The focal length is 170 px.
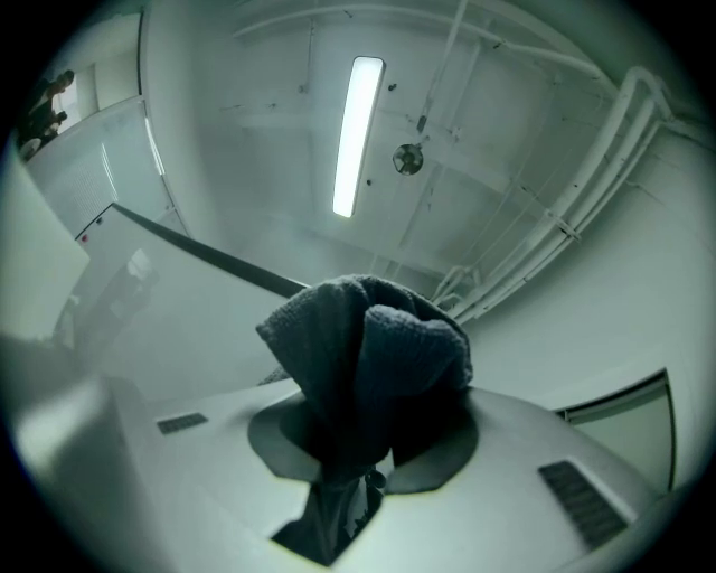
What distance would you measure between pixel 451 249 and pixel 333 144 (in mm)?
2022

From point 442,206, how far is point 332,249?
176.1cm

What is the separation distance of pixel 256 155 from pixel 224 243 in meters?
1.463

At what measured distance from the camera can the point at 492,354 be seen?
146.9 centimetres

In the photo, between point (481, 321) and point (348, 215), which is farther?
point (481, 321)

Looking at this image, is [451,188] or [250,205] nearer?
[451,188]

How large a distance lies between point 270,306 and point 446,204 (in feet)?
7.176

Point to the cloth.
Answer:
(364,348)

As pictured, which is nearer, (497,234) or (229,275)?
(229,275)

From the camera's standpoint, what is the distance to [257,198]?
2500 millimetres

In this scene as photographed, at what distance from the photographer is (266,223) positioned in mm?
2895

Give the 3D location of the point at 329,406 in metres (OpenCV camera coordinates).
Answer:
(-0.017, 0.059, 0.072)

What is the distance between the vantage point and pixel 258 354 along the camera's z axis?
119 mm

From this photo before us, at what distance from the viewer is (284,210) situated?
2604mm

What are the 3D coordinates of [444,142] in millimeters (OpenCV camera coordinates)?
(762, -1350, 1217)

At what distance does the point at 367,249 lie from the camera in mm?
2726

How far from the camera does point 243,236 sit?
101.04 inches

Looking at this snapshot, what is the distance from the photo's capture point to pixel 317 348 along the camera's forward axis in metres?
0.068
